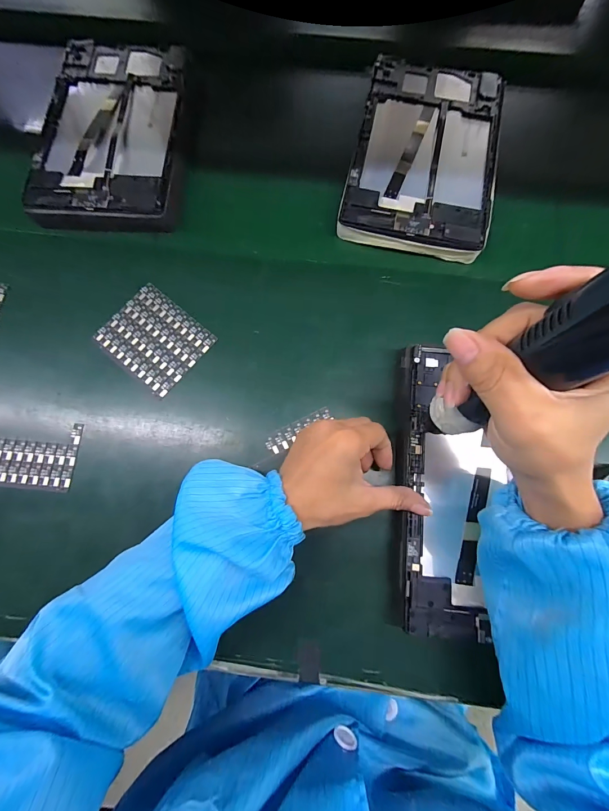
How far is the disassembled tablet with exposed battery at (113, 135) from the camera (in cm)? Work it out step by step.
Edge pixels: (92, 40), (92, 229)
Physical size: about 21.9 cm
Size in pixels = 229 - 40 = 189 px
Focal length: about 320 px
Depth = focal length * physical size / size in pixels = 320 * 21.9 / 189 = 37.1 cm
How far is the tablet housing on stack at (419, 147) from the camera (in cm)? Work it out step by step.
Edge pixels: (443, 68), (407, 252)
Physical size: about 21.1 cm
Size in pixels = sqrt((443 - 407)^2 + (252 - 68)^2) = 187 px
Depth = focal length * physical size / size in pixels = 320 * 21.1 / 187 = 36.1 cm
